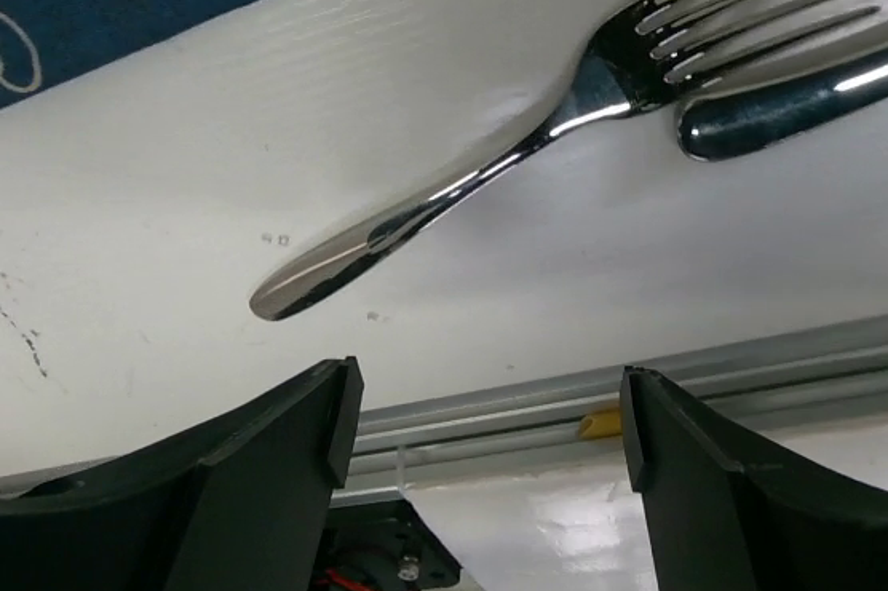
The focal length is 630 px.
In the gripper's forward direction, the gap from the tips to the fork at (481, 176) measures 55 millimetres.
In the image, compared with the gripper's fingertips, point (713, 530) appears lower.
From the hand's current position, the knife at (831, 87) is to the right.
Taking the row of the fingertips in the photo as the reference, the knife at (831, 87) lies above it.
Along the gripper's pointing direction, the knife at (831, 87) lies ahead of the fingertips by 53 millimetres.
